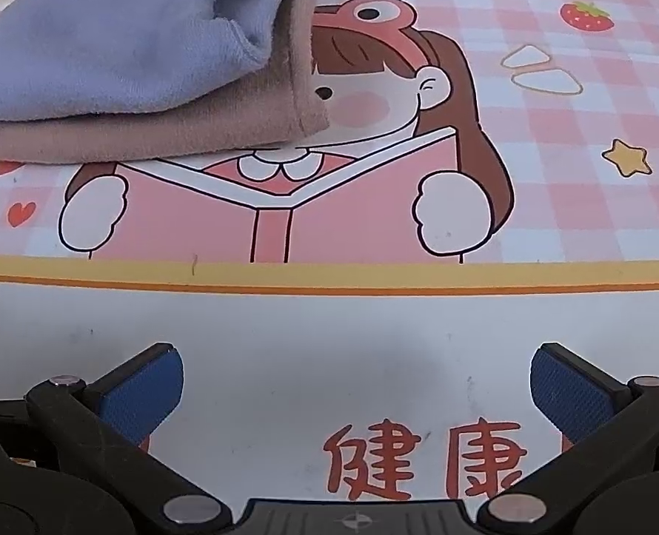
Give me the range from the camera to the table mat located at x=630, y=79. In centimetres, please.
26.8

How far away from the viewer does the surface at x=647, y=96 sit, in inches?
10.2

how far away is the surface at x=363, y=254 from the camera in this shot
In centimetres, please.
21.3

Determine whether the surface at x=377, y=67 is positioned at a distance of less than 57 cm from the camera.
yes

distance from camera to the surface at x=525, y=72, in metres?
0.275

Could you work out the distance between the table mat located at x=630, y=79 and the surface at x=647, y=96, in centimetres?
1.6

